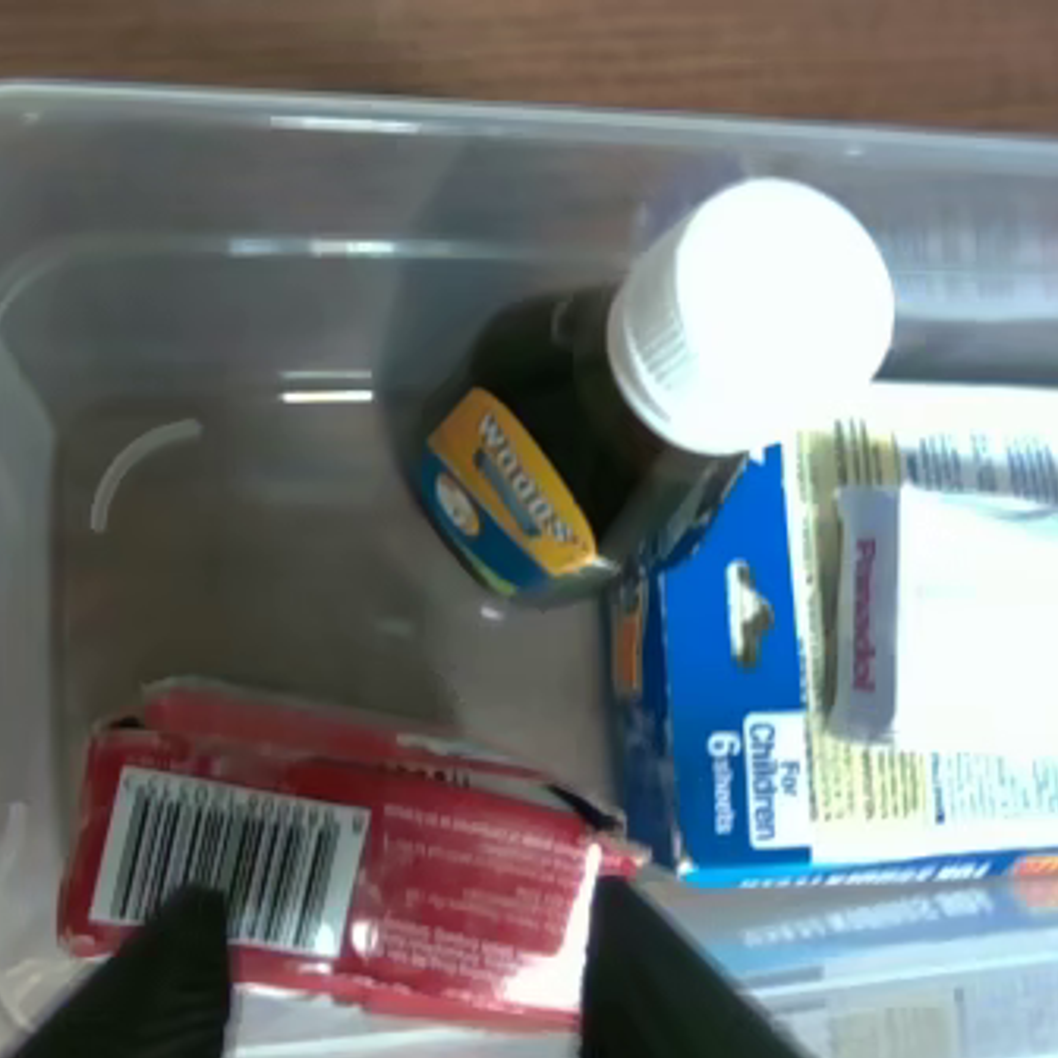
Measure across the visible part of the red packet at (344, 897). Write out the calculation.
Real span: about 3.4 cm
Opposite edges: (326, 992), (378, 723)
Span in pixels = sqrt((378 - 326)^2 + (992 - 723)^2) = 274 px
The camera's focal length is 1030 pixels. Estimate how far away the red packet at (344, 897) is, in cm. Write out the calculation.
Distance from the camera = focal length * real span / span in pixels = 1030 * 3.4 / 274 = 12.8 cm
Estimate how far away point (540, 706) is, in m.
0.227
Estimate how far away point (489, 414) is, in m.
0.170
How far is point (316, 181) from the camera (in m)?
0.144
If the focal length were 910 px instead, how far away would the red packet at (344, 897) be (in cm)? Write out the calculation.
Distance from the camera = focal length * real span / span in pixels = 910 * 3.4 / 274 = 11.3 cm
